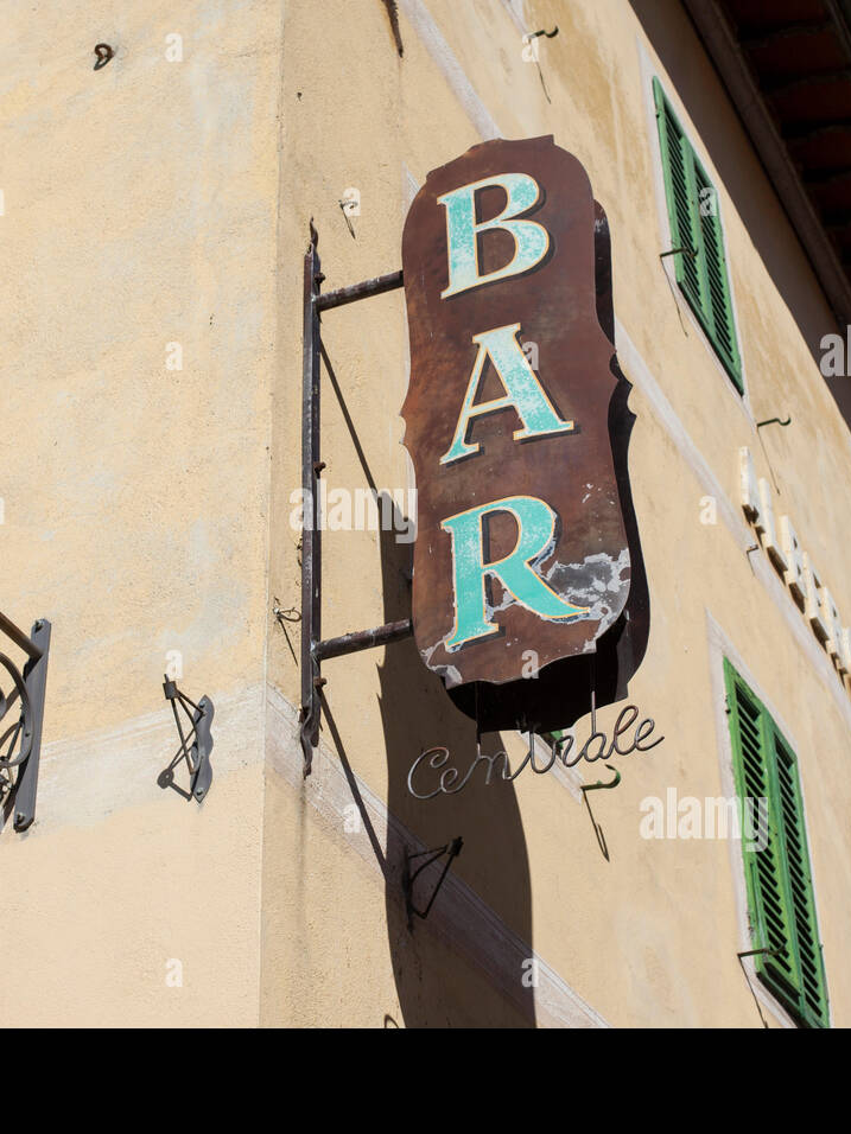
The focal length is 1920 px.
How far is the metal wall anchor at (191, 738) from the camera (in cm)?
519.1
